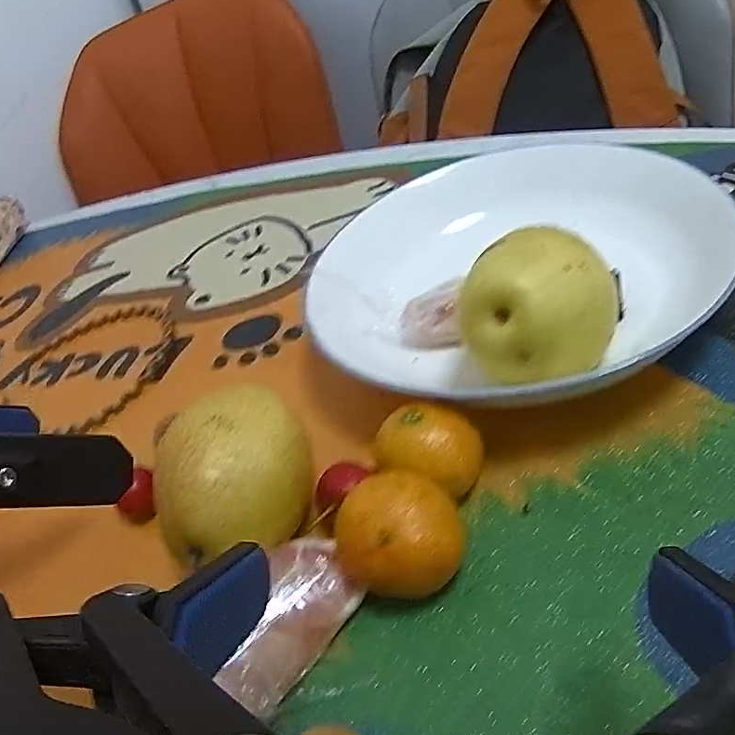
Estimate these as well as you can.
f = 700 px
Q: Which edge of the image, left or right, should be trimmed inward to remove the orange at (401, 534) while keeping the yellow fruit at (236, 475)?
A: right
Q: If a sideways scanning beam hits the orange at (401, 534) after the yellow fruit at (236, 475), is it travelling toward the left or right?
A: right
